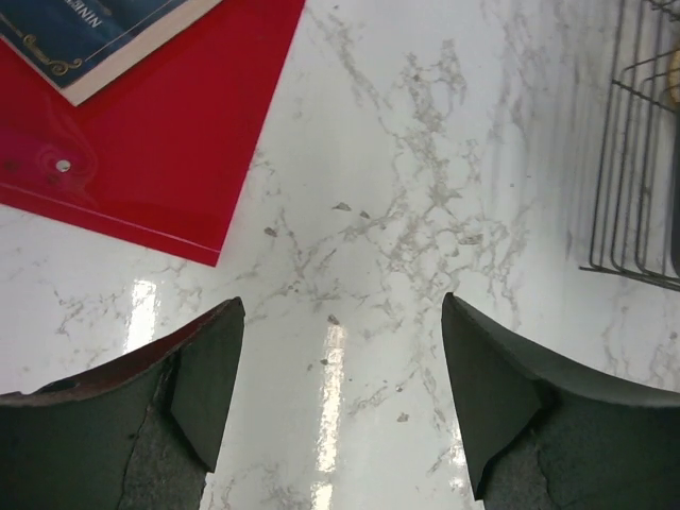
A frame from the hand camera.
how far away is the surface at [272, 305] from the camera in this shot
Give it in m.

The camera is 0.320 metres from the surface at [272, 305].

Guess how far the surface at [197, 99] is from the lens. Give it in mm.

307 millimetres from the camera.

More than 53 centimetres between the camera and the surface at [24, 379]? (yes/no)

No.

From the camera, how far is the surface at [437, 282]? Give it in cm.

About 36.6 centimetres.

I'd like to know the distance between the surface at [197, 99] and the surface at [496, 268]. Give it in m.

Best guess: 0.293 metres.

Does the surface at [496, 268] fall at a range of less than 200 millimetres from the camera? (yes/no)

No.

